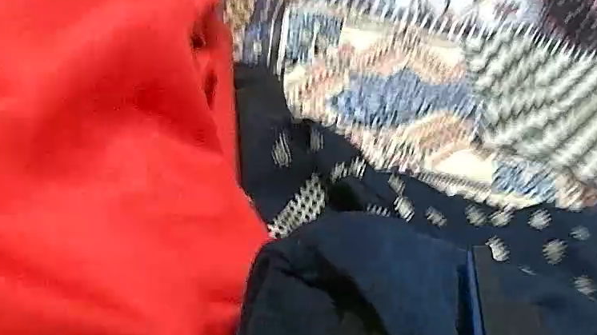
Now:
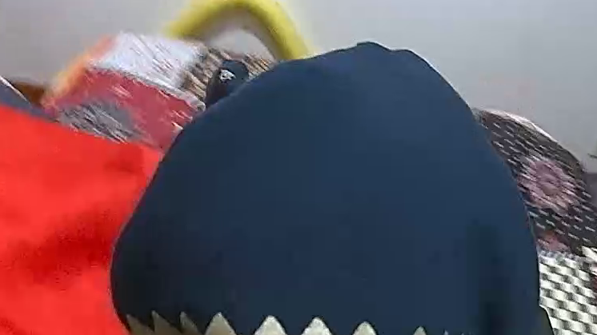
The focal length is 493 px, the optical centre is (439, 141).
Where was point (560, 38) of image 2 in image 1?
out of view
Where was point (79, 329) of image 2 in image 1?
[122, 235]
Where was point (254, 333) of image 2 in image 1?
moved
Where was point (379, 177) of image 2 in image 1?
moved
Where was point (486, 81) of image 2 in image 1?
out of view
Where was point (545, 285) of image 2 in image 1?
out of view
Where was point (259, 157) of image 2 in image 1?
moved
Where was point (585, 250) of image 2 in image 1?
out of view
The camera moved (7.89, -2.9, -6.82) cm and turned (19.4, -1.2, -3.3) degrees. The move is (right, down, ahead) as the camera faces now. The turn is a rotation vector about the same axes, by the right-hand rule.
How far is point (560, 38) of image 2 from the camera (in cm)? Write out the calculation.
In image 1: out of view, so can't triangulate
Depth by eye ≈ 145.0 cm
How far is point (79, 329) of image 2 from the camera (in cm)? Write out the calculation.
In image 1: (122, 235)
Lens distortion: too large to triangulate
Depth by eye ≈ 17.4 cm
